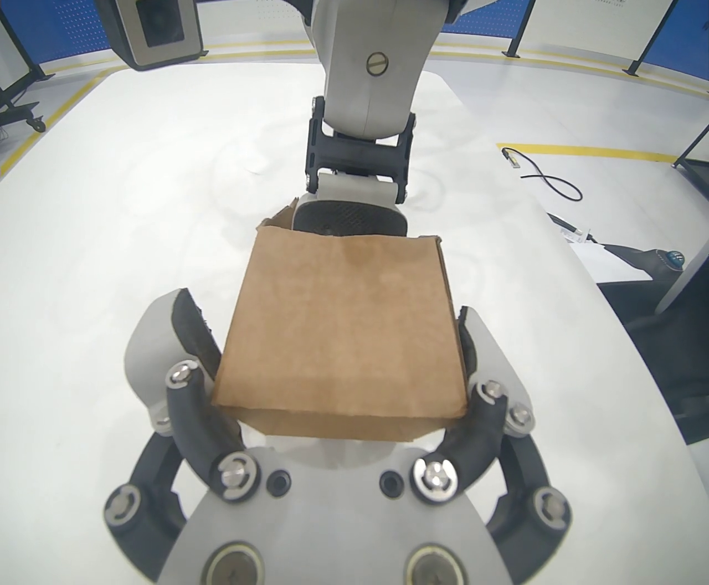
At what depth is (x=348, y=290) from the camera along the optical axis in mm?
101

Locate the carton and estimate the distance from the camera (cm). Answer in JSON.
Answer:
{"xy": [344, 320], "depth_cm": 9.3}

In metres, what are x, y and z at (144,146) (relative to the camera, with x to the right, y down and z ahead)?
(-0.226, -0.177, 0.295)

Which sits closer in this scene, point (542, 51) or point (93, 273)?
point (93, 273)

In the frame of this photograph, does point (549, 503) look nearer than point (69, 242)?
Yes

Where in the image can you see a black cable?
[549,179]

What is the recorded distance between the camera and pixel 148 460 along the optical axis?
71mm

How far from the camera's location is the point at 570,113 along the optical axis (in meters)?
1.771

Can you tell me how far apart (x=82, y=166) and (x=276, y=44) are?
9.470 ft

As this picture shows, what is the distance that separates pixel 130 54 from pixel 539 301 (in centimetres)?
28.7

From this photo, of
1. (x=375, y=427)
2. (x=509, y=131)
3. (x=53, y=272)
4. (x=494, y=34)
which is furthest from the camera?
(x=494, y=34)

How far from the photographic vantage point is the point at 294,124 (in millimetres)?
333

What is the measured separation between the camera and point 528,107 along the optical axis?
179.0 centimetres

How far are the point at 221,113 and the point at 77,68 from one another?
3489 millimetres

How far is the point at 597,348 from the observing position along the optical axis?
7.31 inches

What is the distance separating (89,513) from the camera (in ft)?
0.394

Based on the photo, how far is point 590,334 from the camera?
0.629ft

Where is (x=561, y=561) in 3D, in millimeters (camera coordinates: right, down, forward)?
(114, 134, 117)

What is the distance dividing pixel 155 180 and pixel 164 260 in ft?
0.377
